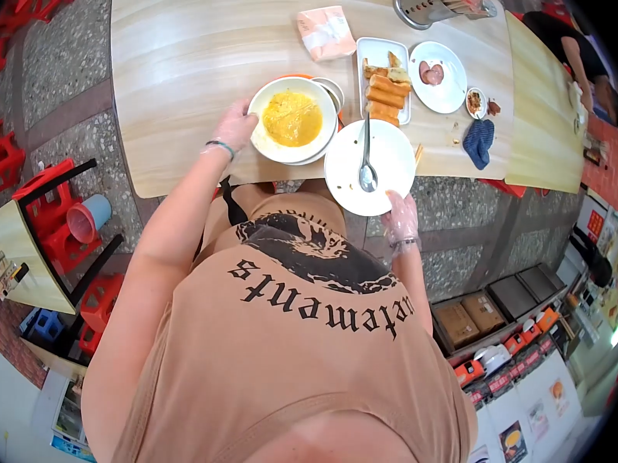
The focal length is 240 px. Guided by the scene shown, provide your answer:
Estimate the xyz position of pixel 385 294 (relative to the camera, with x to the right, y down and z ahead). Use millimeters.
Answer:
(78, 63, 227)

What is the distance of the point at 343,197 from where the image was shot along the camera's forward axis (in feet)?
1.407

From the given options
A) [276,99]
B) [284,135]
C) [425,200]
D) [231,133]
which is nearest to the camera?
[231,133]

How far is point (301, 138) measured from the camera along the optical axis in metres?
0.472

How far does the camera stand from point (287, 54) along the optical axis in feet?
1.351

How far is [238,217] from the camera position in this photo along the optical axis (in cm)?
38.0

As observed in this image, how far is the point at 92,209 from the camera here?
102.9 cm

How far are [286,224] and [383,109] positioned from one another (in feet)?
1.178

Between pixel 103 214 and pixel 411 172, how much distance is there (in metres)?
1.667

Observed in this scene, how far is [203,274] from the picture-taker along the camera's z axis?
0.195m

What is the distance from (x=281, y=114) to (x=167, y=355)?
44.8 cm

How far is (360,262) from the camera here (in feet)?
0.838

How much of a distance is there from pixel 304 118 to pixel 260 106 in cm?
9.6

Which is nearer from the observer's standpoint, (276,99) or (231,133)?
(231,133)

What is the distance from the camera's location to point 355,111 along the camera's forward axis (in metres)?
0.498

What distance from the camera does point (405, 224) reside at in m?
0.408

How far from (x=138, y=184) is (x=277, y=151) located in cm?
36.2

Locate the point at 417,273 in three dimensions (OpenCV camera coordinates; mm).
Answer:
(200, 75, 399)

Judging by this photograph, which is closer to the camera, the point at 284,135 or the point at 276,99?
the point at 276,99

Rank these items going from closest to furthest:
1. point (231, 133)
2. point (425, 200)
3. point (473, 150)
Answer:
point (231, 133) < point (473, 150) < point (425, 200)

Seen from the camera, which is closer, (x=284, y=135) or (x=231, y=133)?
(x=231, y=133)

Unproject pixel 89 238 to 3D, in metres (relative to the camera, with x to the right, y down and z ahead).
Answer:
(-1.310, 0.037, 0.968)

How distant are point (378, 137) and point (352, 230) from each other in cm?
114.7
